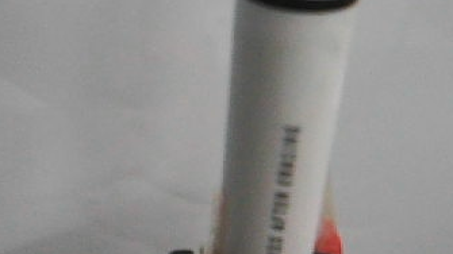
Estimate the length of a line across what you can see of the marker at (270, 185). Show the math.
Real size ≈ 1.4 cm
Edge pixels: (223, 180), (325, 191)
Size in pixels = √((325 − 223)² + (191 − 180)²) = 103 px
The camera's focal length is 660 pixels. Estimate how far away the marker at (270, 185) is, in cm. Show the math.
Depth = focal length × real size / size in pixels = 660 × 1.4 / 103 = 9.0 cm
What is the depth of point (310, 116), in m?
0.083
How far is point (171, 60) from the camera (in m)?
0.153
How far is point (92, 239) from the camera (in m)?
0.173
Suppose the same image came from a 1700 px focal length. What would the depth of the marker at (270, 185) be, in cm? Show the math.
Depth = focal length × real size / size in pixels = 1700 × 1.4 / 103 = 23.1 cm
